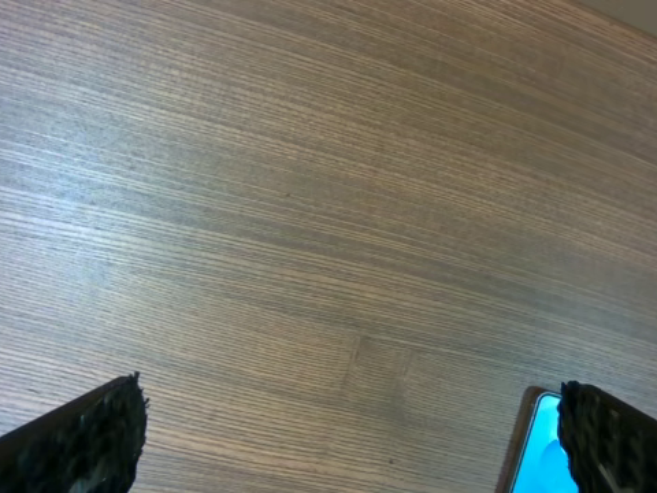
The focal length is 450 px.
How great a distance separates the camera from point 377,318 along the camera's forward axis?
300 millimetres

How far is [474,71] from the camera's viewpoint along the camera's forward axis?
12.44 inches

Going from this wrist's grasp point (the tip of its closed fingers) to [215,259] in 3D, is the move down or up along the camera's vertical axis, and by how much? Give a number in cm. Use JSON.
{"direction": "up", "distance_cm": 2.6}

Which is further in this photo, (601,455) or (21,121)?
(21,121)

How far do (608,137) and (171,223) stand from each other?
325mm

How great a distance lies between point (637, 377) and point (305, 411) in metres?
0.252

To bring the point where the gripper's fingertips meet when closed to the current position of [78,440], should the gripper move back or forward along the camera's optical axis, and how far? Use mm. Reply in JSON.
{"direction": "back", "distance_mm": 18}

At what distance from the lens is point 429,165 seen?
30.9 centimetres

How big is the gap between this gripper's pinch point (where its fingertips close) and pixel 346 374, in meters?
0.207

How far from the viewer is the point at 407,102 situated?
309mm

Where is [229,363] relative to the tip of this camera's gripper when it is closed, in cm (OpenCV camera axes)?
(-6.9, 4.1, 19.3)

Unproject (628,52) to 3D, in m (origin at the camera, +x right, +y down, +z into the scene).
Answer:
(0.237, -0.153, 0.331)

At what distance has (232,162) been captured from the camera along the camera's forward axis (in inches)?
11.58

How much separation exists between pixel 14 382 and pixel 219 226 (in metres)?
0.150

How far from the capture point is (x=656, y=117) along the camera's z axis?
0.332 metres

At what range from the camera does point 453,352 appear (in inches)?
11.99

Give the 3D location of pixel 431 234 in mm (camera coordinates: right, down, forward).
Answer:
(73, -8, 307)

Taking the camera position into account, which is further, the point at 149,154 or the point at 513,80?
the point at 513,80

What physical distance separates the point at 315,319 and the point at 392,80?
17.4 cm

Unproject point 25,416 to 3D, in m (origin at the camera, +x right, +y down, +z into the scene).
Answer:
(-0.179, 0.101, 0.274)

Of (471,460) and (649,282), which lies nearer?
(471,460)

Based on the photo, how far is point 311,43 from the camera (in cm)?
30.3

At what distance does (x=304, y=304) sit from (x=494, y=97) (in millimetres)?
203

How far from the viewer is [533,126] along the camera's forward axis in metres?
0.319

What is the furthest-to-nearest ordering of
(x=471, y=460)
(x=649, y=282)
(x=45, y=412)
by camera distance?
(x=649, y=282) → (x=471, y=460) → (x=45, y=412)

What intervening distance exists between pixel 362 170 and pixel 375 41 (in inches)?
3.63

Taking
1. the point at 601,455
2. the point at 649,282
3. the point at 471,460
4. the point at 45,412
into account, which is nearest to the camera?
the point at 601,455
